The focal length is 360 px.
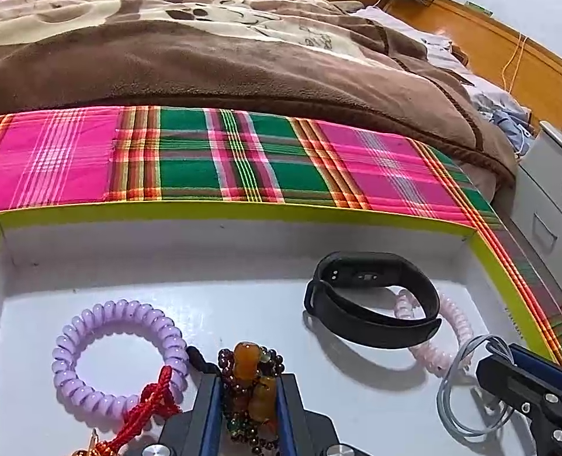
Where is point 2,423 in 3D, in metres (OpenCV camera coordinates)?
(-0.104, 0.068, 0.089)

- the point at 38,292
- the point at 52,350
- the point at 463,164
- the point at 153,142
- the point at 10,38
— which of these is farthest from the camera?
the point at 463,164

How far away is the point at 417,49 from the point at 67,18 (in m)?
1.171

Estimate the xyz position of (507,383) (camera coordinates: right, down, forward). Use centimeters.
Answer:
(11.3, 6.9, 13.8)

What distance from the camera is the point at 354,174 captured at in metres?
0.283

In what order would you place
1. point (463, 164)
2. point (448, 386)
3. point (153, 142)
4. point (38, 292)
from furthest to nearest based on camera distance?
1. point (463, 164)
2. point (153, 142)
3. point (448, 386)
4. point (38, 292)

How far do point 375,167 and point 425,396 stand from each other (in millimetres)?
203

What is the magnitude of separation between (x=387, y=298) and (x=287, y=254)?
61mm

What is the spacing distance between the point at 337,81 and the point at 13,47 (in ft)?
2.063

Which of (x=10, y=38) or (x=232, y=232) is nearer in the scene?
(x=232, y=232)

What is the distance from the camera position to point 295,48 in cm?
78.9

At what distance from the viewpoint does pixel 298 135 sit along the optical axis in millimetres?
305

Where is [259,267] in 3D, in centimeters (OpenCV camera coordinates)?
(-1.1, 2.0, 17.9)

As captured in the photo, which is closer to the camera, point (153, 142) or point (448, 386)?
point (448, 386)

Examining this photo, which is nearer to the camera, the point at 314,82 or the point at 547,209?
the point at 314,82

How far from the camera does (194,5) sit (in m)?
0.857

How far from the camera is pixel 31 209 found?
12.9 centimetres

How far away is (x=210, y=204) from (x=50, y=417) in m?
0.113

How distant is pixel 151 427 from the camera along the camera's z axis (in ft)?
0.352

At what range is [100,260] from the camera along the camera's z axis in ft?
0.496

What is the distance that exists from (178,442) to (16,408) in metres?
0.079

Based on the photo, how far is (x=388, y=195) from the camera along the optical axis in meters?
0.276

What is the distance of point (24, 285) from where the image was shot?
0.134 metres
